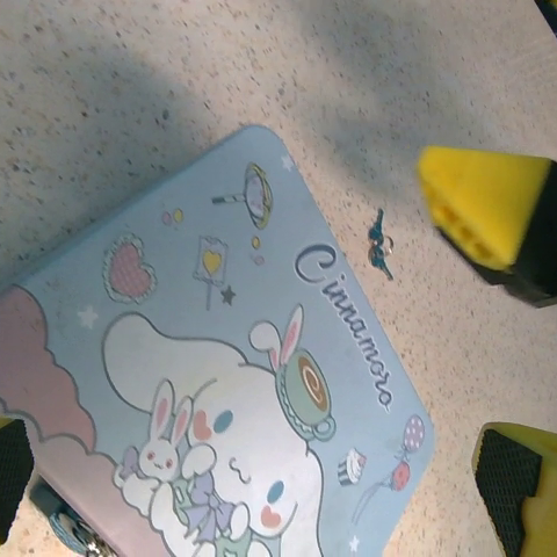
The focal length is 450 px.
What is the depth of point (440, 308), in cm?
36.6
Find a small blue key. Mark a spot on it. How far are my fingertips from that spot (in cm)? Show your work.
Where the fingertips would meet: at (248, 443), depth: about 9.3 cm
Small blue key: at (377, 241), depth: about 32.2 cm
Forward = object depth - fingertip depth = 32.2 - 9.3 = 22.9 cm
Right of the fingertips: about 9.5 cm
Down from the fingertips: about -6.0 cm
Straight-line distance = sqrt(forward^2 + right^2 + down^2) = sqrt(22.9^2 + 9.5^2 + (-6.0)^2) = 25.5 cm
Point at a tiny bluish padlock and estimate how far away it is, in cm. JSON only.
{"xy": [66, 525], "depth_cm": 17.3}
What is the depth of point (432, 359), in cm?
35.5
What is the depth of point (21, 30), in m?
0.187
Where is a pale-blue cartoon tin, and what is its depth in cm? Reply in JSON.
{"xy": [219, 348], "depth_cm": 14.7}
